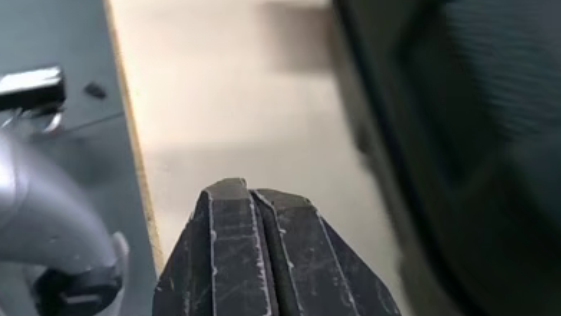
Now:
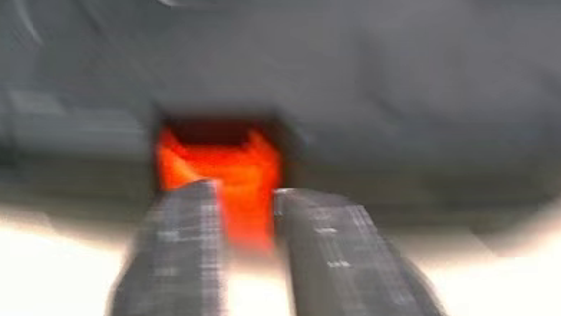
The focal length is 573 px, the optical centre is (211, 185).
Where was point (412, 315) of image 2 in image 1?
on the gripper
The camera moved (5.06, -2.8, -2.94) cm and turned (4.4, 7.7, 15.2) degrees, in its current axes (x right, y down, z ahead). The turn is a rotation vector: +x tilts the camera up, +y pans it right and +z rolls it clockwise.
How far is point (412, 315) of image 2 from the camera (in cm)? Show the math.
In image 1: it moves with the camera, so can't triangulate
Estimated depth ~ 6.8 cm
